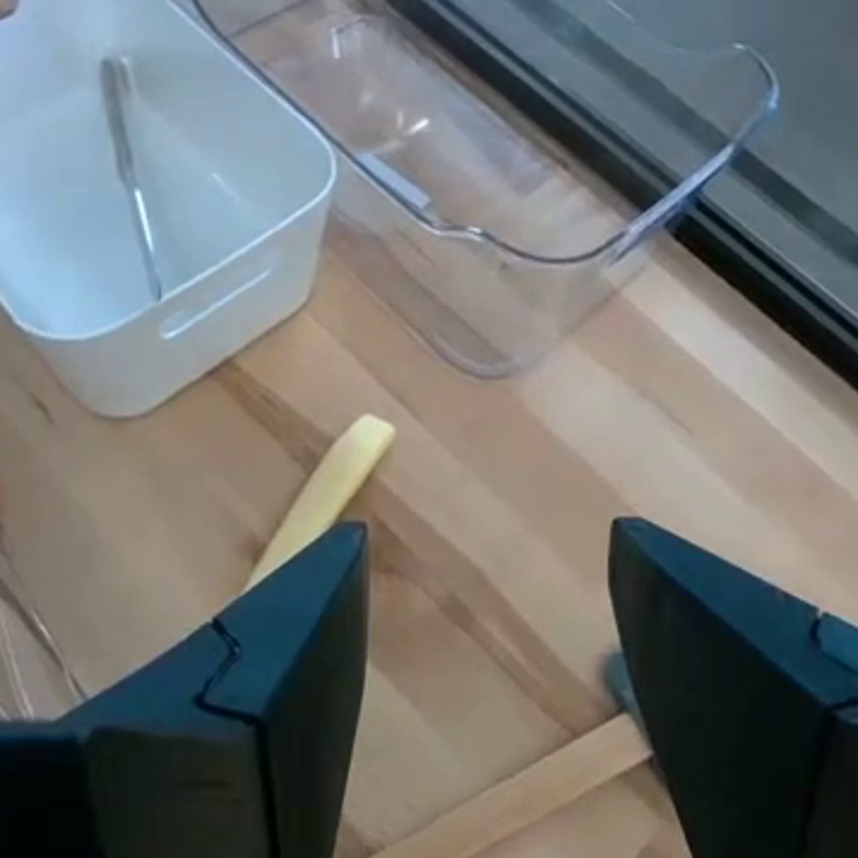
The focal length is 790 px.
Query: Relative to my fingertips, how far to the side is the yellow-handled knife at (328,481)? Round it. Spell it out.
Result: Left by five centimetres
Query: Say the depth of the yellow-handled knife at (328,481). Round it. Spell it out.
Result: Thirty-three centimetres
